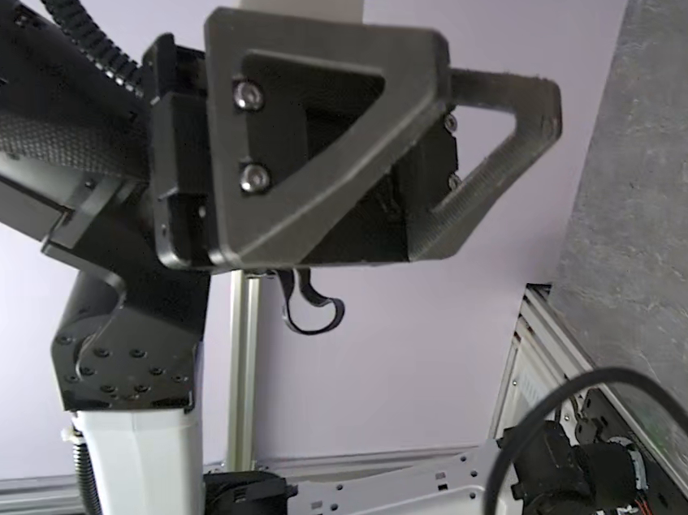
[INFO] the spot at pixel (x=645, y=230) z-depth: 503 millimetres
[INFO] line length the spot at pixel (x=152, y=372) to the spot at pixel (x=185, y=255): 110 millimetres
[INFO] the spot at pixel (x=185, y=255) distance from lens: 173 millimetres
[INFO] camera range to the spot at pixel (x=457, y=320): 767 millimetres
